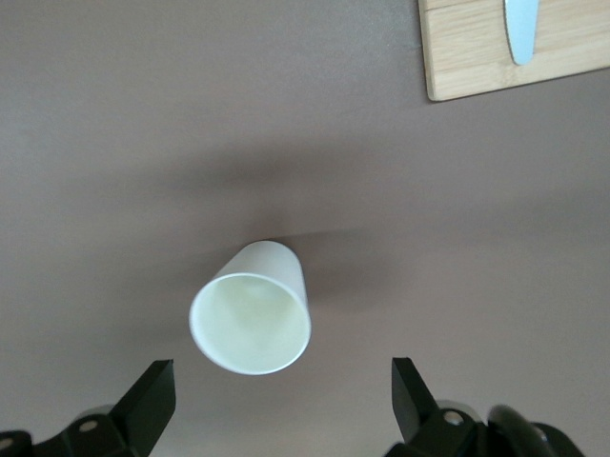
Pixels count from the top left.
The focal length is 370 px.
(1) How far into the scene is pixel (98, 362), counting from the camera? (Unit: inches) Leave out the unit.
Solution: 13.7
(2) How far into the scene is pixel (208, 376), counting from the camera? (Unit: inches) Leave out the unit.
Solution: 13.8
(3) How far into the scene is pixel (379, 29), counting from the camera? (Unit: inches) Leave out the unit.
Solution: 9.7
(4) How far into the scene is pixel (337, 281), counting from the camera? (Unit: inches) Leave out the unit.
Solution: 12.2
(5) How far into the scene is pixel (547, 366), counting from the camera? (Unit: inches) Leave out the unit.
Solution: 13.1
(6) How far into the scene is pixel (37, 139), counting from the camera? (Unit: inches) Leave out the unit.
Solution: 11.0
